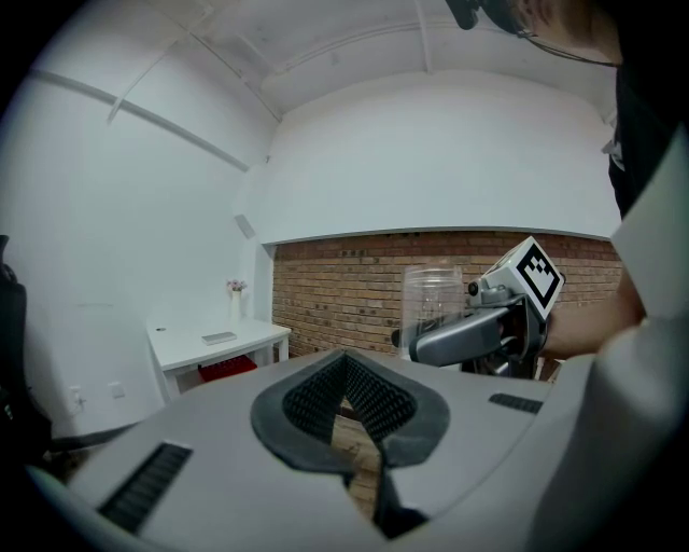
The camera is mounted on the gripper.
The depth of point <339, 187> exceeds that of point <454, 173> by two hundred eighty-four millimetres.
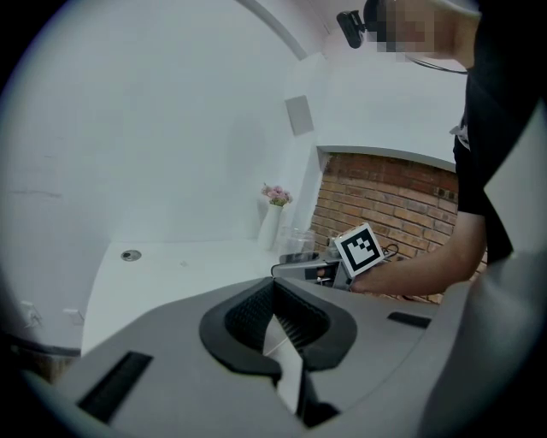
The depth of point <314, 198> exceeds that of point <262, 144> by two hundred twenty-three millimetres.
